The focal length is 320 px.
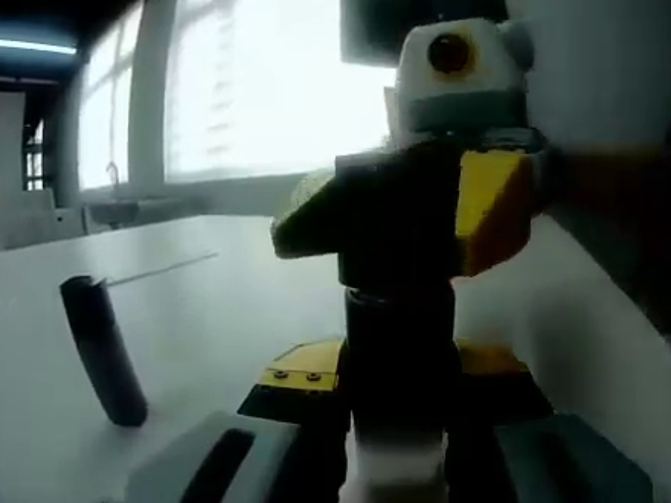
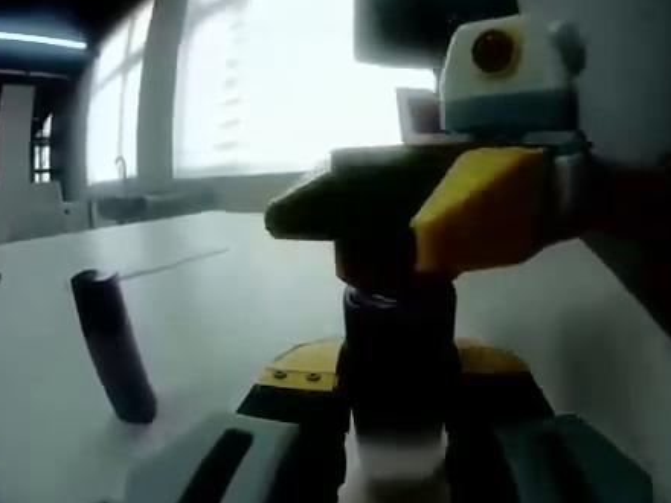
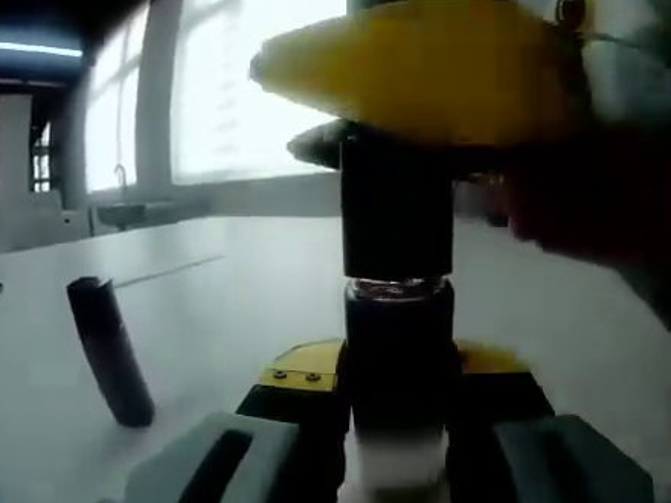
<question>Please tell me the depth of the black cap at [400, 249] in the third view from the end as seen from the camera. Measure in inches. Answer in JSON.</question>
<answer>{"answer_in": 3.3}</answer>
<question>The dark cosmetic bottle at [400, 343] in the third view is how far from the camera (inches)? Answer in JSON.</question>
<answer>{"answer_in": 3.5}</answer>
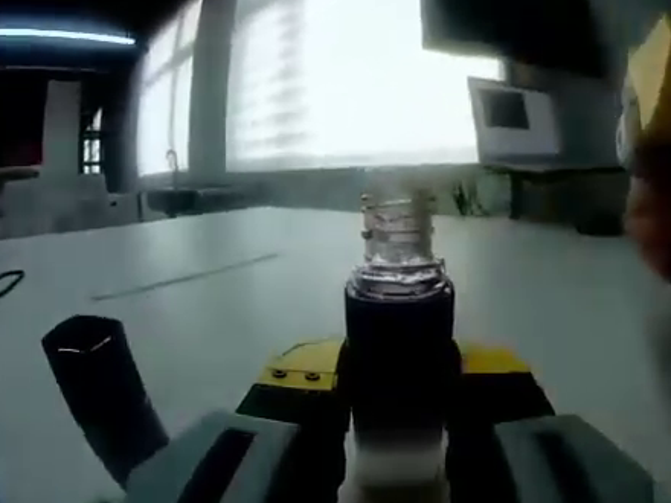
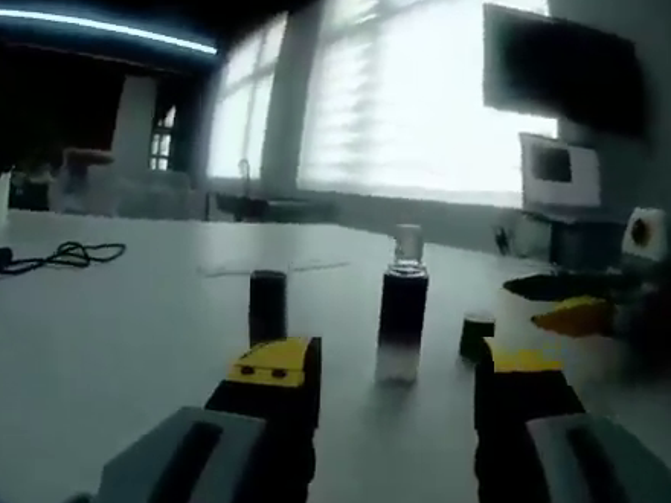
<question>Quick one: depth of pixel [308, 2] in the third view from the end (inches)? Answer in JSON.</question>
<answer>{"answer_in": 51.4}</answer>
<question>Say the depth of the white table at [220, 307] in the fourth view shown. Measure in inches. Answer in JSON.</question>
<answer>{"answer_in": 11.9}</answer>
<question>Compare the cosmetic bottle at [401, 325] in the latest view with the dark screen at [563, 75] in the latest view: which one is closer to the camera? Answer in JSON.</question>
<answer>{"answer": "cosmetic bottle"}</answer>
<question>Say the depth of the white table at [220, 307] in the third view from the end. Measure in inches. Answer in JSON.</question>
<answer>{"answer_in": 12.8}</answer>
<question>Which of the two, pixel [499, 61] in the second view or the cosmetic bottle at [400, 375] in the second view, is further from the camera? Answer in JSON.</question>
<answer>{"answer": "pixel [499, 61] in the second view"}</answer>
